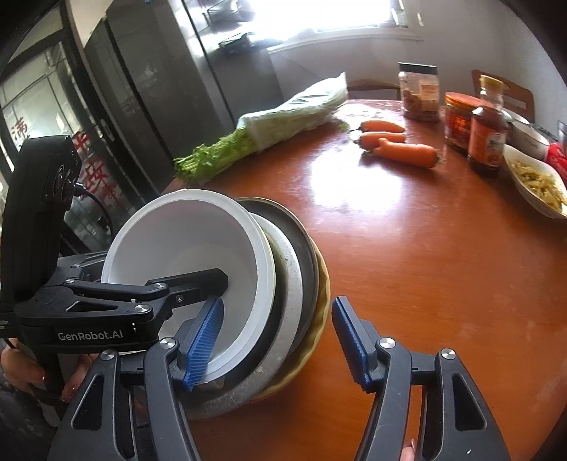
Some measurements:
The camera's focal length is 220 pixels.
I want to know how far the surface at (173, 245) is from the camera. 13.8cm
Which is the more faraway one, the surface at (156, 91) or the surface at (316, 418)? The surface at (156, 91)
Which is more close to camera, the surface at (261, 174) or the surface at (119, 373)? The surface at (119, 373)
Any idea how far the surface at (453, 272) is from the surface at (387, 137)? 23.3cm
How far is the surface at (453, 272) from where the picture was taken? 14.9cm
